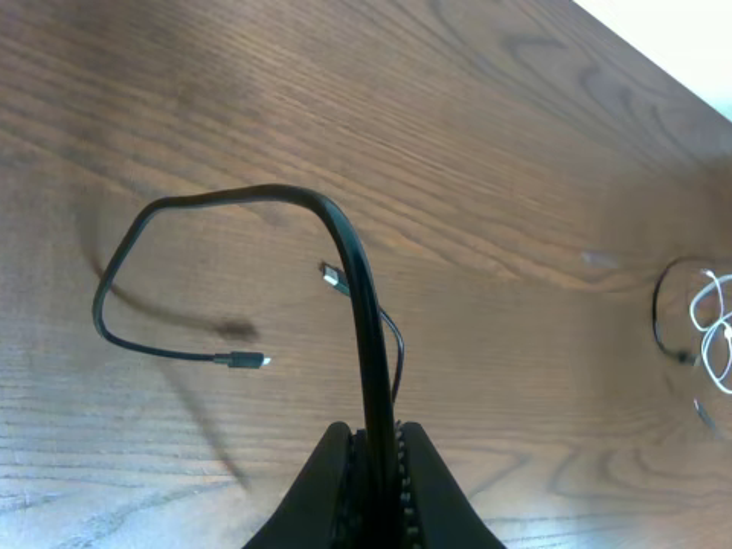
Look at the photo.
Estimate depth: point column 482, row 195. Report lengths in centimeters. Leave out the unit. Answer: 48.6
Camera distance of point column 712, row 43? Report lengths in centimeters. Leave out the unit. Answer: 63.9
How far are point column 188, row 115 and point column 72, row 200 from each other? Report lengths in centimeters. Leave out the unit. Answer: 9.2
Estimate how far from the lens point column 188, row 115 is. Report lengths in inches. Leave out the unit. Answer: 13.2
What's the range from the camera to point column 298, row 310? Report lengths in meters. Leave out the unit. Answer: 0.373
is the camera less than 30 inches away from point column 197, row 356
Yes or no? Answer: Yes
